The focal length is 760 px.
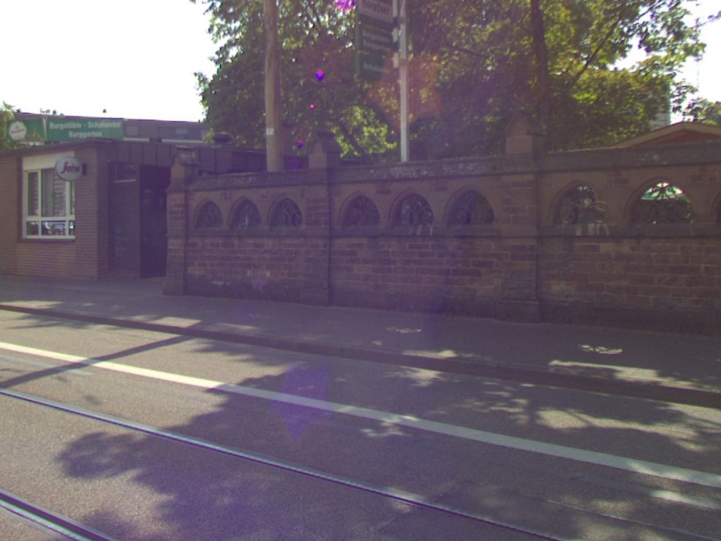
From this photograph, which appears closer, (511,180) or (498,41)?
(511,180)

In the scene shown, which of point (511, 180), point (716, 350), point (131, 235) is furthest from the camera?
point (131, 235)

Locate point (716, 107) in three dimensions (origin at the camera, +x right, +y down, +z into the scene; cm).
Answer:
(586, -267, 1329)

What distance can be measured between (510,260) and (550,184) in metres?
1.14

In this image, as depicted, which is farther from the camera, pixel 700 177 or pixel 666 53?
pixel 666 53

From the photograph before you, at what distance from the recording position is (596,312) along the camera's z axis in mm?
10204

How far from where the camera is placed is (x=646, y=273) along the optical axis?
9896mm

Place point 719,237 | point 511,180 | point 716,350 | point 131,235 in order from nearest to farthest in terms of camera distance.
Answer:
point 716,350
point 719,237
point 511,180
point 131,235

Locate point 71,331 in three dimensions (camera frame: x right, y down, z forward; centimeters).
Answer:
(-439, 92, 1118)

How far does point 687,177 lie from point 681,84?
486cm

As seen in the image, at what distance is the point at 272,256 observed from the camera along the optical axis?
13.3m

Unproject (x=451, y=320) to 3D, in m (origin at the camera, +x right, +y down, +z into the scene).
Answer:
(1.25, 0.66, 11.00)

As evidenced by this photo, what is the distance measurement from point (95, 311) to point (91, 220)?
18.9ft

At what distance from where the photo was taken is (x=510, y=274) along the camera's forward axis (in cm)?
1075

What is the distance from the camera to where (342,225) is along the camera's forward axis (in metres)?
12.6

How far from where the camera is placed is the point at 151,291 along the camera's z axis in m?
15.7

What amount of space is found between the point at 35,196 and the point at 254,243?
9989 mm

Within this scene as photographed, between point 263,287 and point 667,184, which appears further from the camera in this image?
point 263,287

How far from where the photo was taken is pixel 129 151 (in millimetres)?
17555

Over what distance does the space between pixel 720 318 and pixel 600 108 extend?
16.8 ft

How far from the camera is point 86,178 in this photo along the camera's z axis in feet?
59.3

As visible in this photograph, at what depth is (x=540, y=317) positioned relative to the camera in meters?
10.6

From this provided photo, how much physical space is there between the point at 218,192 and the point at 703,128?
8.00 m
